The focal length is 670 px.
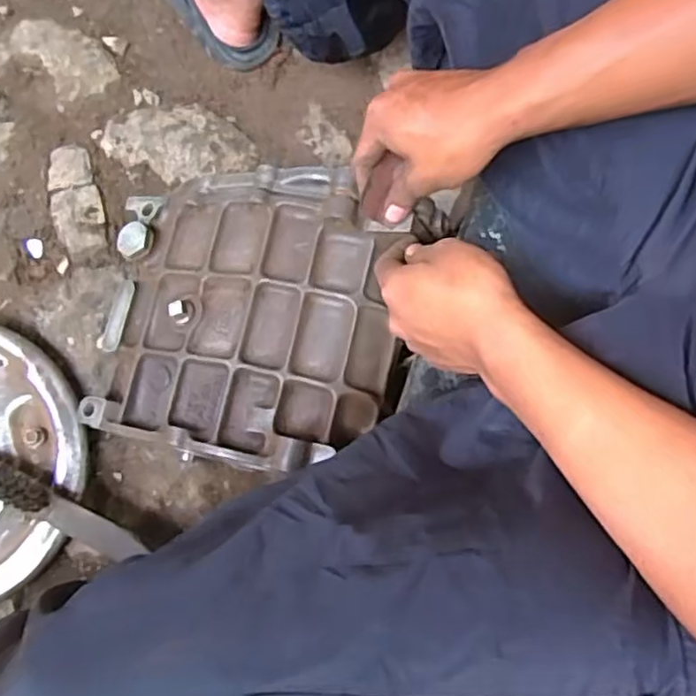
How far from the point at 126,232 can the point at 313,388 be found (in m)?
0.226

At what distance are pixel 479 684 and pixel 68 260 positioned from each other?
25.19 inches

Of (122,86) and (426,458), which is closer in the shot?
(426,458)

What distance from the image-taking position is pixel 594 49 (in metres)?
0.391

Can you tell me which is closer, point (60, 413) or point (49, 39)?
point (60, 413)

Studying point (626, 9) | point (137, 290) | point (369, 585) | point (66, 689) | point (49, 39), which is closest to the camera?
point (66, 689)

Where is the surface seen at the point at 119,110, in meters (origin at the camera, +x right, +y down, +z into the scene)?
(-0.278, -0.288, 0.807)

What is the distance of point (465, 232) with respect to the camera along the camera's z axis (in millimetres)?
552

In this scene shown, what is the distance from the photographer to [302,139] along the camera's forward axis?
0.823 meters

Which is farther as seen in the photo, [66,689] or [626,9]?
[626,9]

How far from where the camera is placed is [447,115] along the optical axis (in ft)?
1.450

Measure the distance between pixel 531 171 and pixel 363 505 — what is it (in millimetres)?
288

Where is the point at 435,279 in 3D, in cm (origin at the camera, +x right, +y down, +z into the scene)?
(5.4, -4.3, 43.4)

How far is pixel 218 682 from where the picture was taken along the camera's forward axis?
0.257 metres

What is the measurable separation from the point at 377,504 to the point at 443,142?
242mm

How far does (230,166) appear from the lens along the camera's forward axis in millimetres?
799

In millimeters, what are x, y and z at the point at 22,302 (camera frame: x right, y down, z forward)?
(-363, -51, 725)

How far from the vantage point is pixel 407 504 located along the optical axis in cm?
34.6

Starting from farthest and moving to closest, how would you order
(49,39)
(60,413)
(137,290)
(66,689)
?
(49,39)
(60,413)
(137,290)
(66,689)

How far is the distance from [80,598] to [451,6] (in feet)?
1.426

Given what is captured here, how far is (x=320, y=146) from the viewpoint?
81.8 cm

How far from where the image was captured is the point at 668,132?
422 millimetres

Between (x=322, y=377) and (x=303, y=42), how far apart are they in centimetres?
39.1
